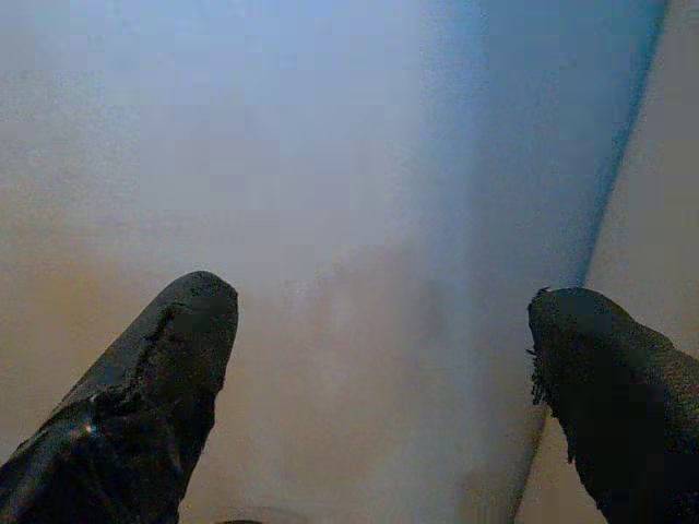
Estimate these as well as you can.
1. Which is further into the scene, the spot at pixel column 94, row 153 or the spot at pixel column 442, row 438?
spot at pixel column 442, row 438
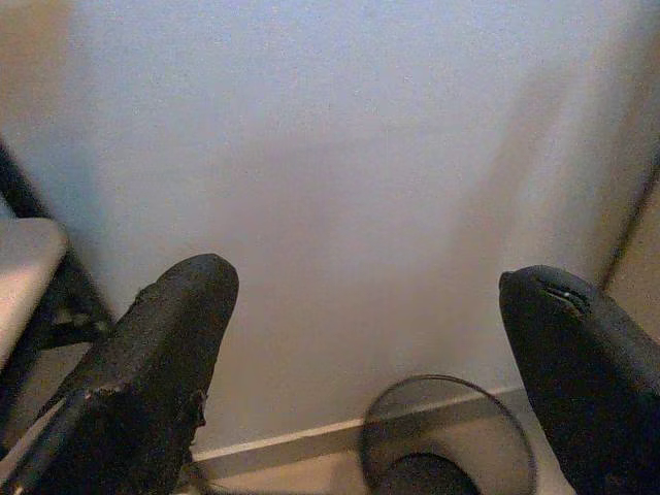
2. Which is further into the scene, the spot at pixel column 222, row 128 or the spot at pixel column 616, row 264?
spot at pixel column 616, row 264
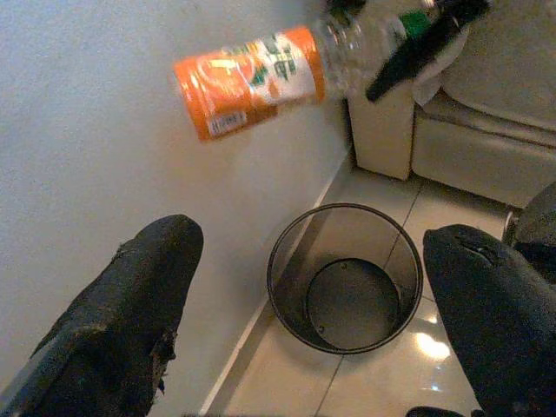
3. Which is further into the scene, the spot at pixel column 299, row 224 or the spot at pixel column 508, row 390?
spot at pixel column 299, row 224
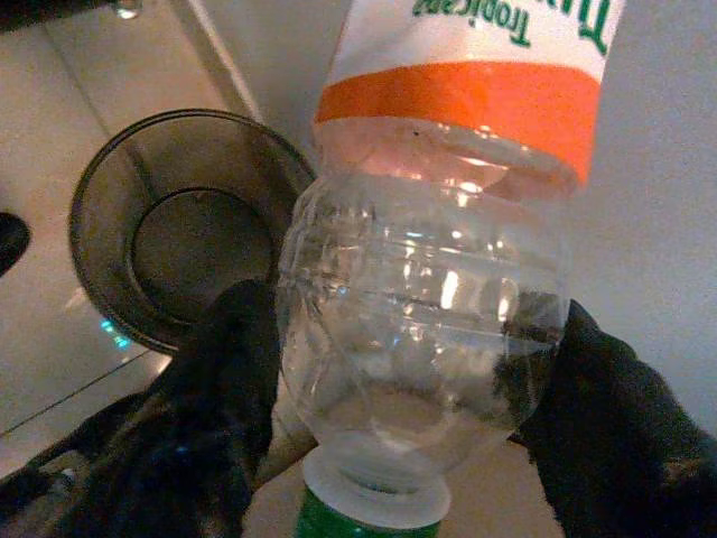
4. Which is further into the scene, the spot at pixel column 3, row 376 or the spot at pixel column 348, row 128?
spot at pixel column 3, row 376
